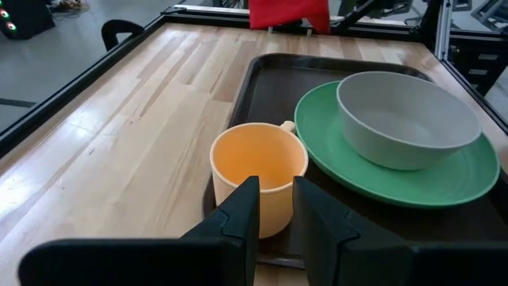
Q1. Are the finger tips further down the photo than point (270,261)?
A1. no

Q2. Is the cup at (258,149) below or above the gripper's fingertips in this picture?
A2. above

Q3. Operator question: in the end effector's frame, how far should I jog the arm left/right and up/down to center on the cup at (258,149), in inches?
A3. 0.3 in to the left and 1.6 in down

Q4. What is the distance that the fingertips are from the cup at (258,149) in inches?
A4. 6.4 in

